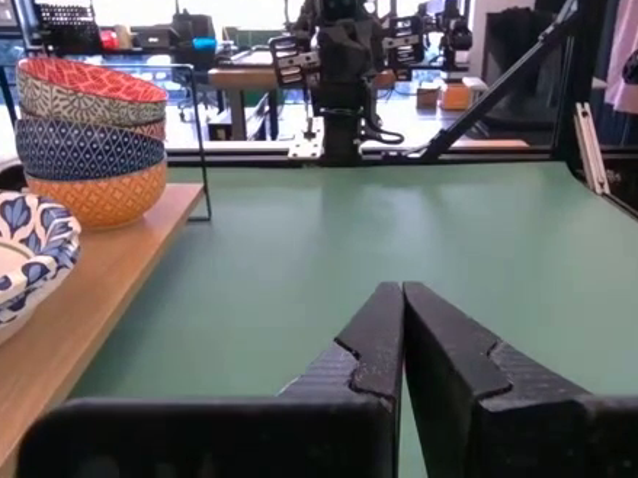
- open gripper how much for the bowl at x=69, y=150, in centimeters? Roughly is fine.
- 5 cm
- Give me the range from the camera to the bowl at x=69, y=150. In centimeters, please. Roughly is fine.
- 39 cm
